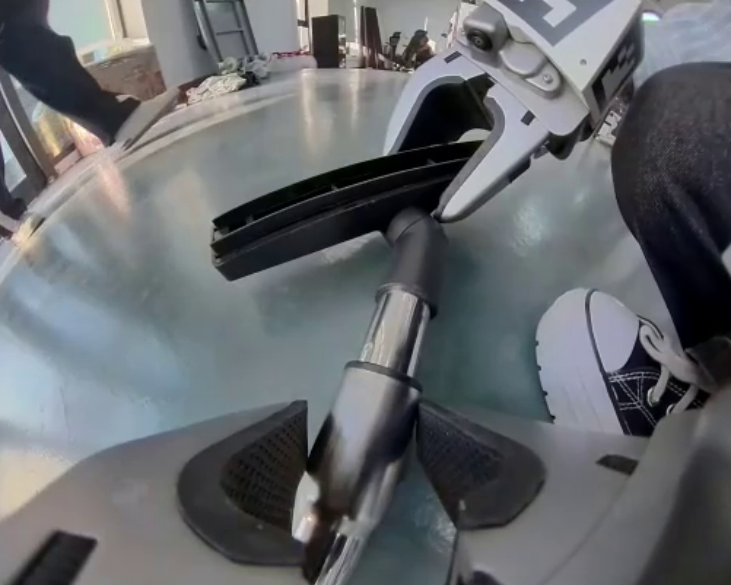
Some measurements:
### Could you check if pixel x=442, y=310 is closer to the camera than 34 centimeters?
Yes

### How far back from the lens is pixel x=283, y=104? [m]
I'd estimate 0.549 meters.

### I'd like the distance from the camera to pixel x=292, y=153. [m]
Looks like 0.308 meters.

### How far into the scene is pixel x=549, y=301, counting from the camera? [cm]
The camera is 17.1 centimeters from pixel x=549, y=301.

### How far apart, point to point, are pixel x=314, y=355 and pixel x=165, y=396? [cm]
My estimate is 11.1 centimeters.

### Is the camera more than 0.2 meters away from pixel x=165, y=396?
No

